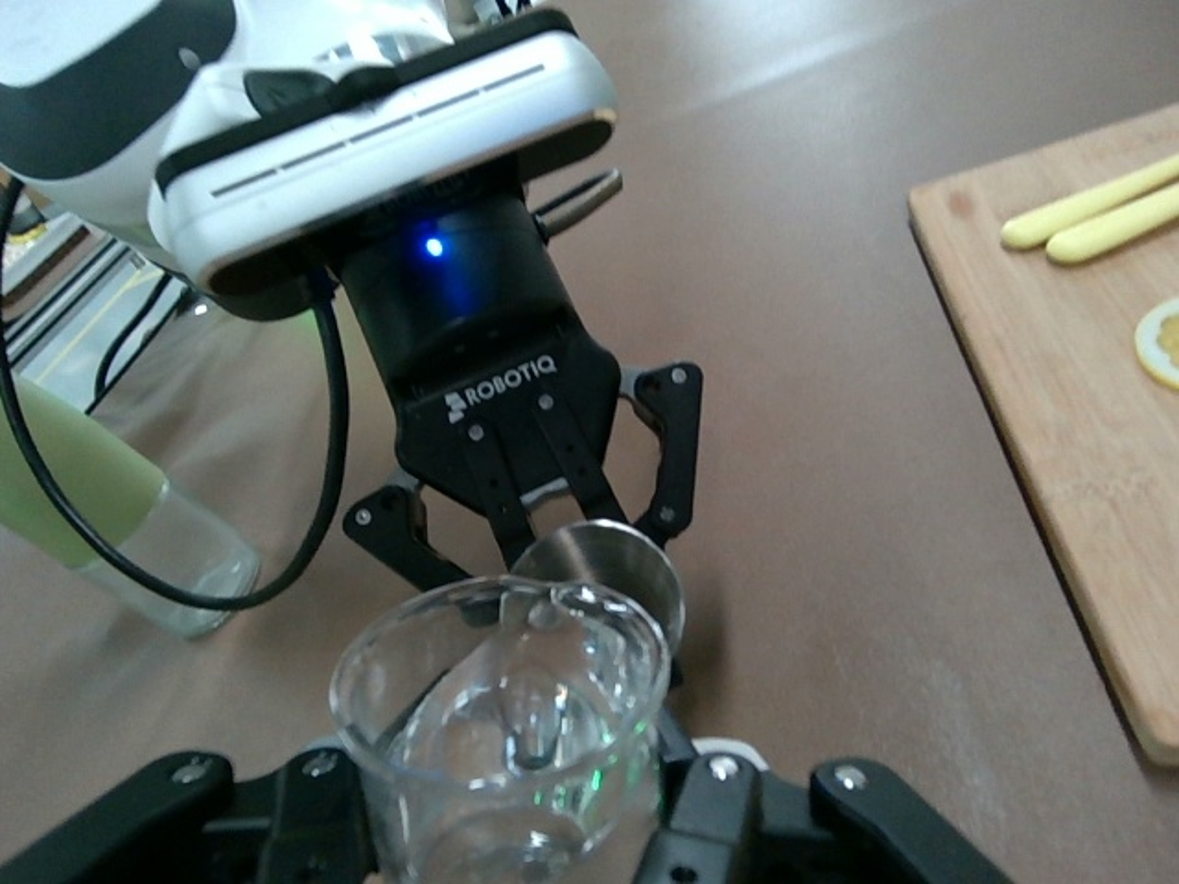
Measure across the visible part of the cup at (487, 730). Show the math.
True span ~ 5.0 cm
Edge pixels: (339, 730), (654, 730)
Apparent span = 654 - 339 = 315 px
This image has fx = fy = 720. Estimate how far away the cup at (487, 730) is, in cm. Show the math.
Distance from the camera = focal length * true span / apparent span = 720 * 5.0 / 315 = 11.4 cm
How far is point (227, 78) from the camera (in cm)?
19.1
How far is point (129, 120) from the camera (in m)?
0.196
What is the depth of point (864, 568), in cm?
29.2
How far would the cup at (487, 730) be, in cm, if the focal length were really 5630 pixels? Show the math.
Distance from the camera = focal length * true span / apparent span = 5630 * 5.0 / 315 = 89.4 cm
